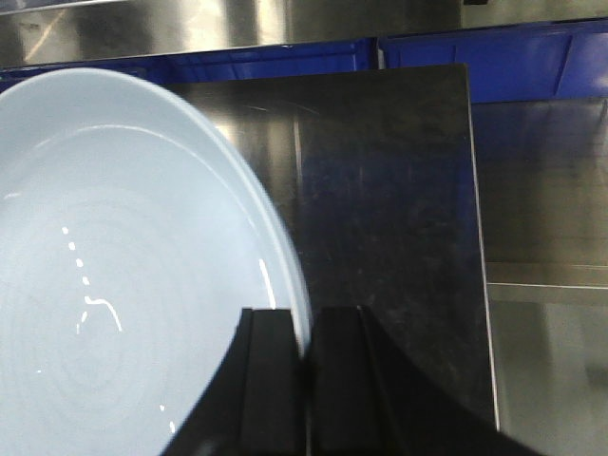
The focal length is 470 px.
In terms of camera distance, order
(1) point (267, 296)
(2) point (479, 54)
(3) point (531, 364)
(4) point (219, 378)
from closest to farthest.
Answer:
(4) point (219, 378) → (1) point (267, 296) → (2) point (479, 54) → (3) point (531, 364)

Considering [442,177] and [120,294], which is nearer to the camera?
[120,294]

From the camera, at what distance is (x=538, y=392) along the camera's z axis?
988 mm

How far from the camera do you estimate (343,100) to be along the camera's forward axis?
446 mm

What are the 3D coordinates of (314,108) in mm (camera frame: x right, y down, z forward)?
(6, -97, 448)

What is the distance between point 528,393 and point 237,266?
40.93 inches

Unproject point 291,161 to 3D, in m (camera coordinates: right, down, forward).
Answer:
(-0.015, -0.043, 0.411)

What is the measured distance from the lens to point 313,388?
0.09 m

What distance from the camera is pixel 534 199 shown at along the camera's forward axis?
33.69 inches

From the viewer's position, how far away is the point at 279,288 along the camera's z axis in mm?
137

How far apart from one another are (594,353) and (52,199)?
1.14 metres

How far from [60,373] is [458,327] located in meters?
0.22

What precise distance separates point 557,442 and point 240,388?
42.38 inches

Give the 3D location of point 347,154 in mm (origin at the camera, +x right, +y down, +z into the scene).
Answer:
(33, -48, 402)

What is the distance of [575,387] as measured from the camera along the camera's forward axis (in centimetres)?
98.4

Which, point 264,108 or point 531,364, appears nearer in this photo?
point 264,108

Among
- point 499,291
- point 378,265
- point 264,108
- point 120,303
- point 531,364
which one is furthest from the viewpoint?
point 531,364

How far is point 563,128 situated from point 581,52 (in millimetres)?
144

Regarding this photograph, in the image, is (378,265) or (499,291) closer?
(378,265)

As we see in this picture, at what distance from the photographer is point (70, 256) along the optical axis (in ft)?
0.54

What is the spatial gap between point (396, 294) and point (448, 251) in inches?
1.93

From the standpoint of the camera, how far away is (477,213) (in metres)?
0.34

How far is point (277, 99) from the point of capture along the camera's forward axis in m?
0.47
